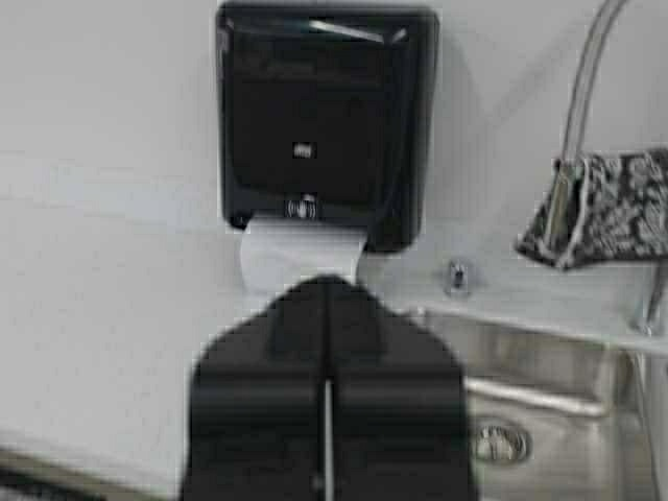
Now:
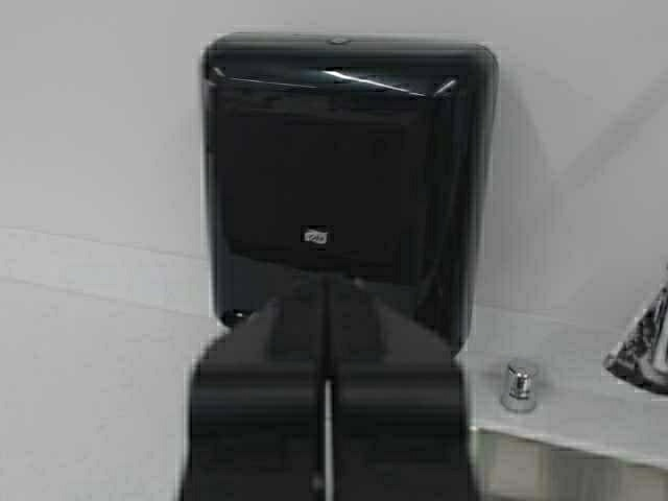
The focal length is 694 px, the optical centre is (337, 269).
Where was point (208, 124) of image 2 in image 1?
[220, 66]
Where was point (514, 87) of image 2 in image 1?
[454, 43]
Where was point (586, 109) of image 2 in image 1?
[507, 60]
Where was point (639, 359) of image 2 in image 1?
[537, 241]
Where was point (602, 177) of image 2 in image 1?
[520, 114]
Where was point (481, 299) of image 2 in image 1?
[430, 213]
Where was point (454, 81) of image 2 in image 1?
[404, 31]
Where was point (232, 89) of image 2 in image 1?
[240, 39]
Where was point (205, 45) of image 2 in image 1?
[214, 8]
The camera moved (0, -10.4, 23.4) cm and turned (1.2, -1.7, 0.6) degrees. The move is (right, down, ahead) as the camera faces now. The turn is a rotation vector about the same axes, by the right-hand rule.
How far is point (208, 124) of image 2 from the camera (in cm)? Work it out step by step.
In image 1: (220, 66)
Lens distortion: small
Without the rotation = (220, 66) rotated by (-1.2, 1.7, -0.6) degrees = (240, 84)
Shift in y = 84 − 124 = -40 px
Pixels from centre = 84 − 269 = -185 px
Depth = (focal length × move down − pixels from centre × move ahead) / shift = (694 × (-10.4) − (-185) × 23.4) / (-40) = (-7217.6 − (-4329)) / (-40) = -2888.6 / (-40) = 72.2 cm
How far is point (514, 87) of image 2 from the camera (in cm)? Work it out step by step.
In image 1: (454, 43)
Lens distortion: small
Without the rotation = (454, 43) rotated by (-1.2, 1.7, -0.6) degrees = (472, 56)
Shift in x = 472 − 514 = -42 px
Pixels from centre = 472 − 337 = 135 px
Depth = (focal length × move right − pixels from centre × move ahead) / shift = (694 × 0 − 135 × 23.4) / (-42) = (0 − 3159) / (-42) = -3159 / (-42) = 75.2 cm
